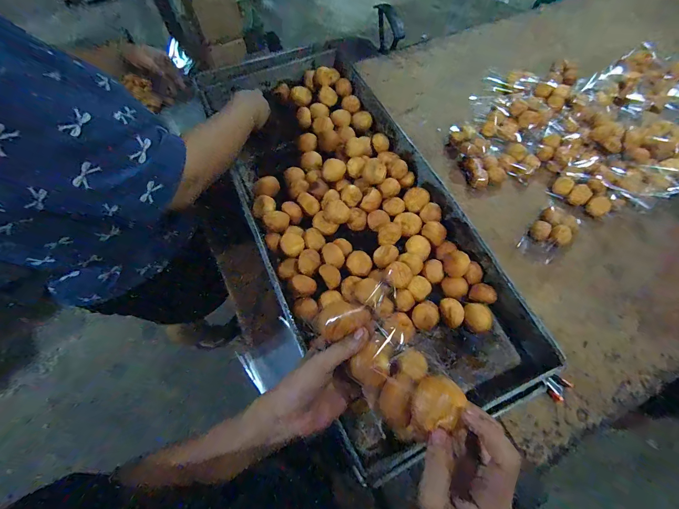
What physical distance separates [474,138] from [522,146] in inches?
5.10

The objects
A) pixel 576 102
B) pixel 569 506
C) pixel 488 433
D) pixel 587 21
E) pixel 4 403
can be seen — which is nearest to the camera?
pixel 488 433

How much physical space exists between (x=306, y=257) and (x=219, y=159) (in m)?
0.25

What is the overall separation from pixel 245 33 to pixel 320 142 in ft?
5.38

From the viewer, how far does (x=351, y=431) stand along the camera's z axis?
1.592ft

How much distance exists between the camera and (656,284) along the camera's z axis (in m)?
0.70

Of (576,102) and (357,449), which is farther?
(576,102)

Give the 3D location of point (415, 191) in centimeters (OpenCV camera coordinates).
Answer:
(15.7, -13.0, 65.6)

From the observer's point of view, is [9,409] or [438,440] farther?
[9,409]

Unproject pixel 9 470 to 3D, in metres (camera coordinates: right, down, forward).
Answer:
(-0.427, 0.280, 0.410)

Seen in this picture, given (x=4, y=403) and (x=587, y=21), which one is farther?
(x=587, y=21)

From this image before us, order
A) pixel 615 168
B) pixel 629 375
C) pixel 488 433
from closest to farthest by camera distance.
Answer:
1. pixel 488 433
2. pixel 629 375
3. pixel 615 168

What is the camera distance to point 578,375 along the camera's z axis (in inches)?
25.87

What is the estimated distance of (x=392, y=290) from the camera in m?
0.54

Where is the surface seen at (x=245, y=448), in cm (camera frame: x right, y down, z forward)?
(-10.2, 20.9, 34.2)

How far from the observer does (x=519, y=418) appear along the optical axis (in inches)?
24.25

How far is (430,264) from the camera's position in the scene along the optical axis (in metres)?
0.59

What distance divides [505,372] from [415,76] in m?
0.97

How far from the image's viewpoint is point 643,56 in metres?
1.08

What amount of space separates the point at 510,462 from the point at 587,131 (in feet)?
3.18

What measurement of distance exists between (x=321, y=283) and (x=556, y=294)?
21.32 inches

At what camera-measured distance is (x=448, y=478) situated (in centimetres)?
26.3

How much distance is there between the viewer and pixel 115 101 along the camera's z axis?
0.57 metres
